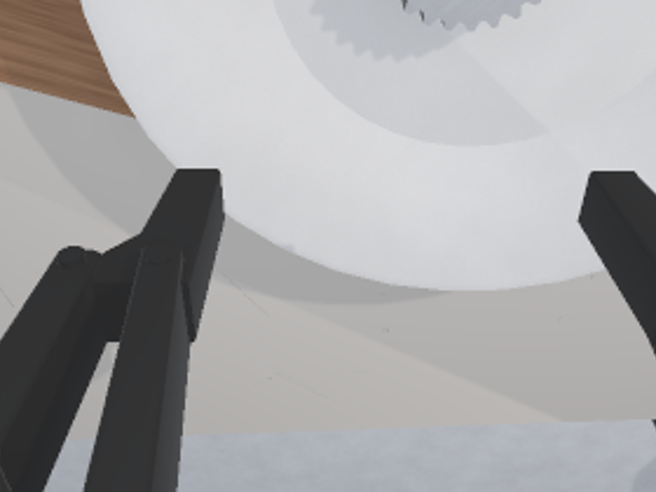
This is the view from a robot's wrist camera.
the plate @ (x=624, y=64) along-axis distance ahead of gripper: 6.2 centimetres
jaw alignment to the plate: 7.2 centimetres to the right; 0.7 centimetres up
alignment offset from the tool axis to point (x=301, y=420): 2.7 centimetres to the left; 17.4 centimetres down
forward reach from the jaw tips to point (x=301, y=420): 7.6 centimetres
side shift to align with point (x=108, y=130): 9.0 centimetres to the left
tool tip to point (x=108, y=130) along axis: 7.1 centimetres
